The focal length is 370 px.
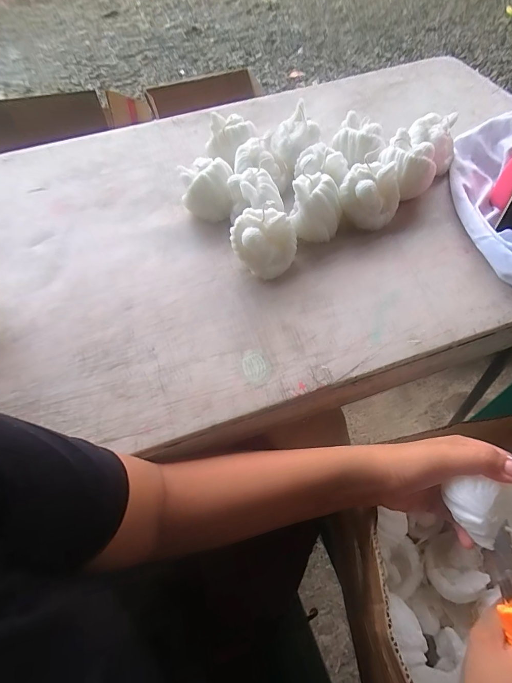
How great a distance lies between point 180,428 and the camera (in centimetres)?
33.2

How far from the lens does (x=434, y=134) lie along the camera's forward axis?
443 millimetres

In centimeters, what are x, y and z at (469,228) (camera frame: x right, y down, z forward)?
(24.4, -12.7, 39.5)

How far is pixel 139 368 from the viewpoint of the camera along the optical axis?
0.37 meters

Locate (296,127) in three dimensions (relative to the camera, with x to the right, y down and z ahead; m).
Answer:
(0.054, -0.269, 0.477)

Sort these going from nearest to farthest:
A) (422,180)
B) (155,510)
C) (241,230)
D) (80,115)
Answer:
1. (155,510)
2. (241,230)
3. (422,180)
4. (80,115)

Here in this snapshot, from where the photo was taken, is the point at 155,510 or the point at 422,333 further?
the point at 422,333

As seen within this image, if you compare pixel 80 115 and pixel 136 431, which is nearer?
pixel 136 431

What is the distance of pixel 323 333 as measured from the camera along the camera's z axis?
363 millimetres

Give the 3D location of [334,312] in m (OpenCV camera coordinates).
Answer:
(0.084, -0.029, 0.376)

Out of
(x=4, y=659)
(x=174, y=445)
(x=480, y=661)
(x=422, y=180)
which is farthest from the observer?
(x=422, y=180)

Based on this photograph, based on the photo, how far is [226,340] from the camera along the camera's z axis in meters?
0.37

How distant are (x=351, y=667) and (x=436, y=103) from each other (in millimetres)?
1106

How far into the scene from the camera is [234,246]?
0.39 m

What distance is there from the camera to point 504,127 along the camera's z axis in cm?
46.0

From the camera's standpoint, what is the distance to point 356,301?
379 mm

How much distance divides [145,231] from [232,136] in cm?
16.6

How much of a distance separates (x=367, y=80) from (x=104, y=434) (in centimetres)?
70.6

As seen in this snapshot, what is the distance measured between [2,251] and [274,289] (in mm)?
349

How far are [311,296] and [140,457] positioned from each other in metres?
0.23

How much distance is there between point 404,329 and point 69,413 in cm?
32.6

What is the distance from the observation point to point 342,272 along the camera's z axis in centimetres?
40.4

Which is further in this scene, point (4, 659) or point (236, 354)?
point (236, 354)
